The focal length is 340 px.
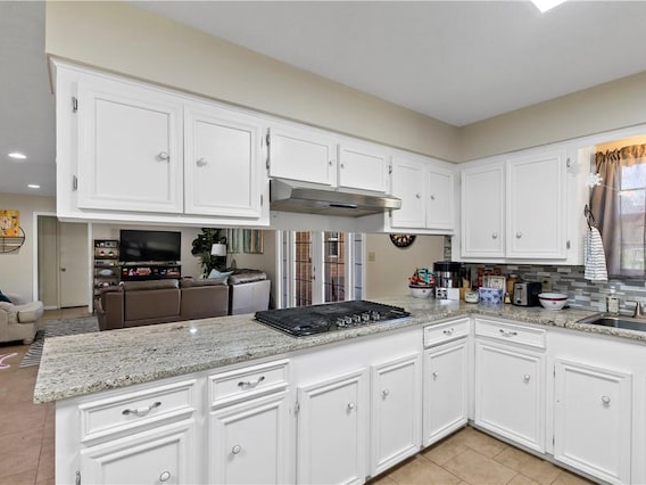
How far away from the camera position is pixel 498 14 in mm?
1551

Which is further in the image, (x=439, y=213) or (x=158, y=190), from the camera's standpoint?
(x=439, y=213)

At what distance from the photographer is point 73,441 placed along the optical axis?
118 cm

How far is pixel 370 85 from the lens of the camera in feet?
7.54

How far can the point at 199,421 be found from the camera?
1408 millimetres

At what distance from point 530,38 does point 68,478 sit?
8.94 ft

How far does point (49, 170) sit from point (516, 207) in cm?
575

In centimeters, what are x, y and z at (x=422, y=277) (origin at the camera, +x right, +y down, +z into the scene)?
(91, 32, 306)

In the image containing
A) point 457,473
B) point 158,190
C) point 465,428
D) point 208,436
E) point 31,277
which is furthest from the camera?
point 31,277

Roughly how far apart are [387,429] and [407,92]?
2.22 m

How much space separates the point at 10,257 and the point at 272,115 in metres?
7.62

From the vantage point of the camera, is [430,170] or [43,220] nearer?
[430,170]

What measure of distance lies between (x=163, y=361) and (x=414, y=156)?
2273mm

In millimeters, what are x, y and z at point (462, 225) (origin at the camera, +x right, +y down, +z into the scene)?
(1257, -149, 2997)

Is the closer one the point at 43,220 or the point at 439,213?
the point at 439,213

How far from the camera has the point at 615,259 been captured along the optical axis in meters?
2.32

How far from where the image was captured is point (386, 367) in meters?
1.98

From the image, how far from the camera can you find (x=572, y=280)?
100 inches

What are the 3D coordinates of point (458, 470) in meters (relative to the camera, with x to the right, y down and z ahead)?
(0.84, 1.40, 2.05)

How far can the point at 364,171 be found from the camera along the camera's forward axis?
8.00ft

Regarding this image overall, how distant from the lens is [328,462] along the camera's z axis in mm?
1748

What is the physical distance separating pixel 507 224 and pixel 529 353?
100 centimetres

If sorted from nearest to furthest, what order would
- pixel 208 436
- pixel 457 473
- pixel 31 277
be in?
1. pixel 208 436
2. pixel 457 473
3. pixel 31 277
